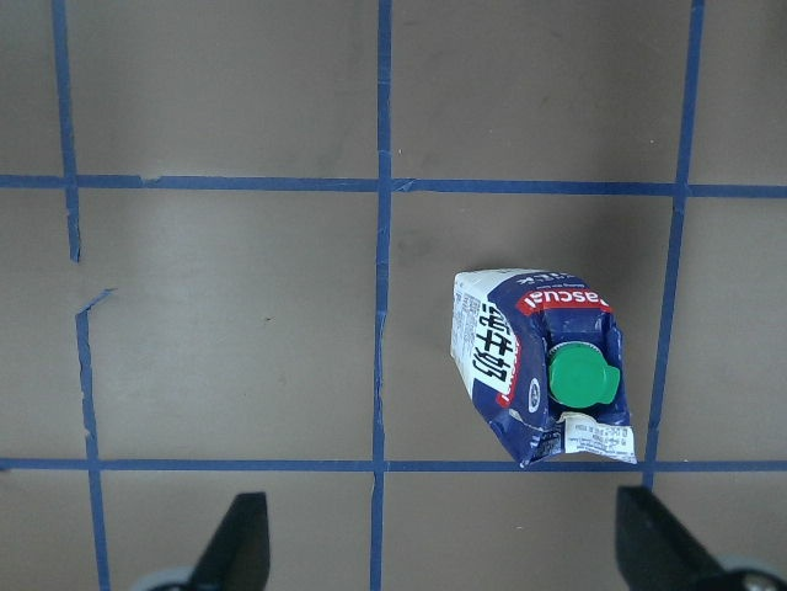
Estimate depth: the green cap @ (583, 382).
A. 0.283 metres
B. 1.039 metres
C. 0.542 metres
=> A.
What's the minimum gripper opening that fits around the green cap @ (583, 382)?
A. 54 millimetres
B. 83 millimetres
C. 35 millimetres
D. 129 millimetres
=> C.
